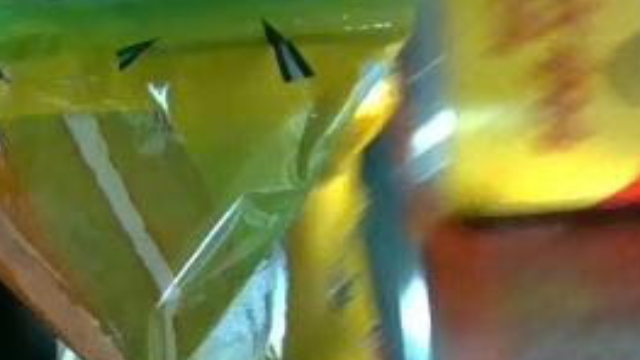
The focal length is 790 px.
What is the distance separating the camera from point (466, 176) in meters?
0.107

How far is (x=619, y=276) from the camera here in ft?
0.395

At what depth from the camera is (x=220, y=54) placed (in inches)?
3.09

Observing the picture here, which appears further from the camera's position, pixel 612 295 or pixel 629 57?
pixel 612 295

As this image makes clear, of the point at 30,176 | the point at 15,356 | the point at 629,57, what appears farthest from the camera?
the point at 15,356

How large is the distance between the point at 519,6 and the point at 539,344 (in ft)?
0.154

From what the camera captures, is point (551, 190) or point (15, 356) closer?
point (551, 190)

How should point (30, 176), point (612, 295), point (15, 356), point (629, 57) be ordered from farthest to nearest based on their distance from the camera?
point (15, 356)
point (612, 295)
point (629, 57)
point (30, 176)

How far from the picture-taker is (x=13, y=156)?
0.246 ft

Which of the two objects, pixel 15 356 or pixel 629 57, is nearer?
pixel 629 57

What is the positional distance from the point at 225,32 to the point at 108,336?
33 millimetres

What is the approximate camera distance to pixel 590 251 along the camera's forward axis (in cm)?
12.3

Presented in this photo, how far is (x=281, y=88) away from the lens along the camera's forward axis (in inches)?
3.15

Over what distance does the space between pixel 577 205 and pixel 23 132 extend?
7.6cm

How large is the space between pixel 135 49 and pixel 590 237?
76 mm

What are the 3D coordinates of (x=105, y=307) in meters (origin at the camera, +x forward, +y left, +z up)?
(0.078, 0.022, -0.013)

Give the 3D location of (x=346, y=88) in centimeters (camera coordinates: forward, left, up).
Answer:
(8.2, -0.2, 0.9)

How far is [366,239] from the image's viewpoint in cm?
15.5

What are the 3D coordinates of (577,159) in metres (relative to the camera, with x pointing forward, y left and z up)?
(0.106, -0.031, 0.003)

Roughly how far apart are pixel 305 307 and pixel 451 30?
77 mm

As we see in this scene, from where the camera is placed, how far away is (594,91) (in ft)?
0.328

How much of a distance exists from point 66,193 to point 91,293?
0.034ft

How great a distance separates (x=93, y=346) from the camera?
78 millimetres
